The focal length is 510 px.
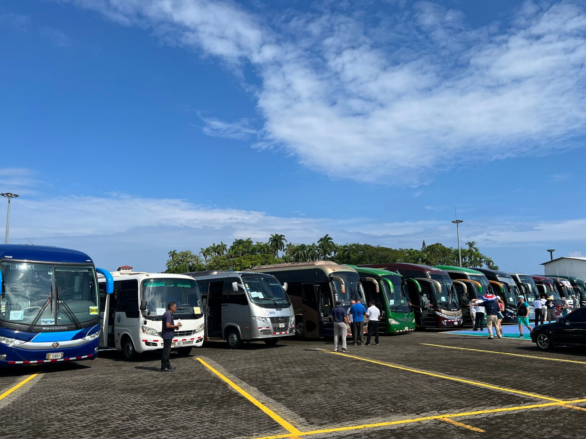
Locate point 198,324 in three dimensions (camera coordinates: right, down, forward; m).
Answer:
(-3.04, 3.38, 16.32)

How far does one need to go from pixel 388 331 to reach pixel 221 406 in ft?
51.1

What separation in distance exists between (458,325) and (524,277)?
10.7 metres

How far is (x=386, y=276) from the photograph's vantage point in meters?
23.6

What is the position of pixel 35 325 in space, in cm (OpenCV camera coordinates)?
(-622, 257, 1231)

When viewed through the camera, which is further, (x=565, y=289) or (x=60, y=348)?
(x=565, y=289)

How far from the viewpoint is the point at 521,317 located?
20.7 m

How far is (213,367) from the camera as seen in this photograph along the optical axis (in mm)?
13408

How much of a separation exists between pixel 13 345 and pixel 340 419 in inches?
337

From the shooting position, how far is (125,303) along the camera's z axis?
16.3 m

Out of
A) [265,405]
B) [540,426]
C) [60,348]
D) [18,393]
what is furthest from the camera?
[60,348]

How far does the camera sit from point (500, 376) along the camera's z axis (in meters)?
10.8

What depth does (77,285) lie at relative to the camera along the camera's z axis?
13545 millimetres

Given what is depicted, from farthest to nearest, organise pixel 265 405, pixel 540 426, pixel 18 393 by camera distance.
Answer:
pixel 18 393 > pixel 265 405 > pixel 540 426

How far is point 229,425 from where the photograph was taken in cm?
710

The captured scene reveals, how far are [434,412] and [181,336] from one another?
32.3 feet

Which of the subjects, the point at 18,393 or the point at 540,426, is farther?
the point at 18,393

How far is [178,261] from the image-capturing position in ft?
242

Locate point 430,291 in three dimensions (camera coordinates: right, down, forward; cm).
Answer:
(701, 368, 2612)

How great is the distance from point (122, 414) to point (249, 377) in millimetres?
4027

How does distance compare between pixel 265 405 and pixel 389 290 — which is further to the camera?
pixel 389 290

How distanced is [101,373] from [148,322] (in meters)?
2.73

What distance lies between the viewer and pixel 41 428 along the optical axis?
704cm
